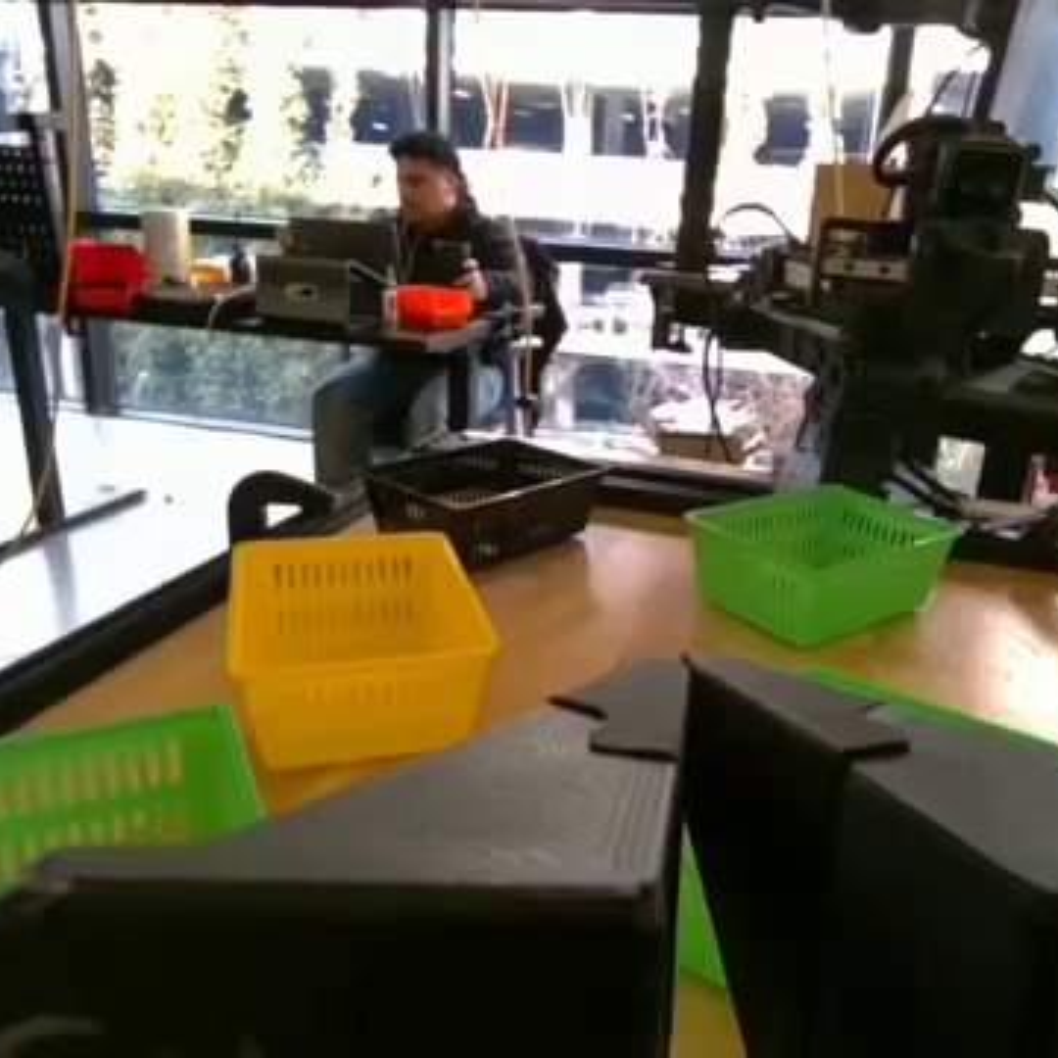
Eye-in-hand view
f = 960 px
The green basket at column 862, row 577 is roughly seven inches across.
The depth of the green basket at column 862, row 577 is twenty-three inches.
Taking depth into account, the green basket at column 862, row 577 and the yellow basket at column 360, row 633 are twelve inches apart.
